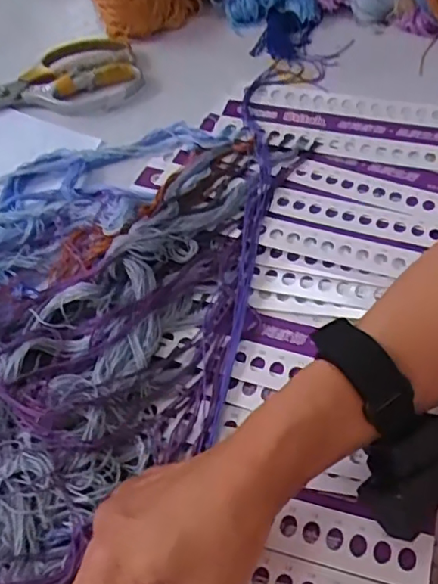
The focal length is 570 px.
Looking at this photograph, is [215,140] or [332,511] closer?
[332,511]

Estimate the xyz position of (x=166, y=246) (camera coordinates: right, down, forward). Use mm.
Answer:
(-38, -34, 428)

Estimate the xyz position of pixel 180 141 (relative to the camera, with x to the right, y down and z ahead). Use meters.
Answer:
(-0.033, -0.133, 0.515)

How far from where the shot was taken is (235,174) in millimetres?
490

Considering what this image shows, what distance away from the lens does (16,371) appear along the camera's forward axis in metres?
0.380

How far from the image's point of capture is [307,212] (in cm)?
45.1

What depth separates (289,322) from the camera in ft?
1.312

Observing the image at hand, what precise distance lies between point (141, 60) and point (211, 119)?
13.1 centimetres

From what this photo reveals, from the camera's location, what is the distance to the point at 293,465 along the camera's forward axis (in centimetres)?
26.4

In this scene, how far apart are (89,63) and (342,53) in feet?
0.829

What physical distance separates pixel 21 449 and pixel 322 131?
13.85 inches

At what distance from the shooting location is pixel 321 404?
0.267m

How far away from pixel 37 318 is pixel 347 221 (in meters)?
0.241

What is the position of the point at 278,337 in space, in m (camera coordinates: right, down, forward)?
(0.042, 0.031, 0.395)

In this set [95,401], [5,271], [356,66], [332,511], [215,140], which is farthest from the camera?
[356,66]

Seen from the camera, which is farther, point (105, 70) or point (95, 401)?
point (105, 70)

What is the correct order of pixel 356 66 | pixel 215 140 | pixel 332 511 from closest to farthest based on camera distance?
pixel 332 511 < pixel 215 140 < pixel 356 66

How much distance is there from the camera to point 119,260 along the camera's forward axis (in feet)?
1.371

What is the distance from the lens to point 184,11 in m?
0.635

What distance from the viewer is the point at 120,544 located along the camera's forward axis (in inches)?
10.13

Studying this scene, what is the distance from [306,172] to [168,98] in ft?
0.621

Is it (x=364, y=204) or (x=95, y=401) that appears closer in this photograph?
(x=95, y=401)

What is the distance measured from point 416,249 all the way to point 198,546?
0.886ft
